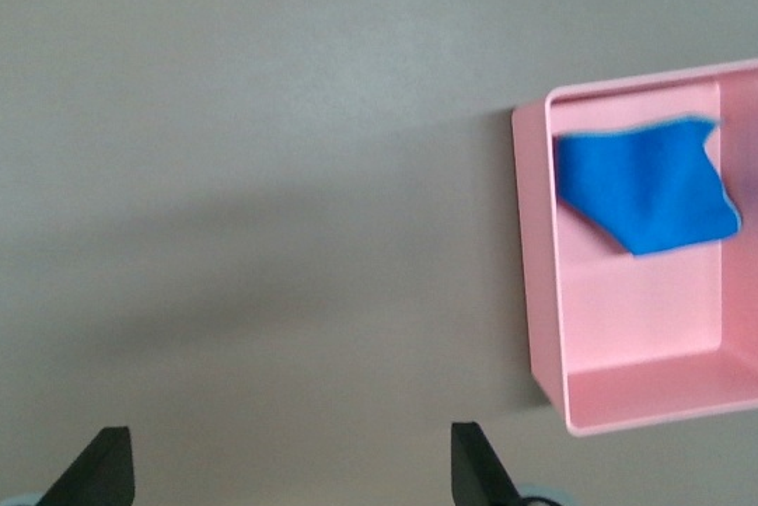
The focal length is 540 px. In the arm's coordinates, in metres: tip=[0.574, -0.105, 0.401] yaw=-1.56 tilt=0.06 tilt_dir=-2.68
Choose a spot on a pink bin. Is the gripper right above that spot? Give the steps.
Pink bin: pixel (537, 261)
Where the gripper would land: (305, 226)
Offset right in the picture ≈ 0.231 m
Offset up in the picture ≈ -0.031 m
Picture right, in the arm's axes = (cos(yaw), sin(yaw)) = (cos(-1.56), sin(-1.56)) = (0.011, -1.000)
Picture up, in the arm's axes = (-sin(yaw), cos(yaw)) = (1.000, 0.011)
Move = offset right × picture right + offset up × picture up = 0.231 × (0.011, -1.000) + (-0.031) × (1.000, 0.011) = (-0.028, -0.231) m
Goal = tip + move = (0.574, -0.105) + (-0.028, -0.231) = (0.546, -0.336) m
Length of the move = √((-0.028)² + (-0.231)²) = 0.233 m
Lined up (within 0.02 m)? 0.233 ≥ 0.02, so no
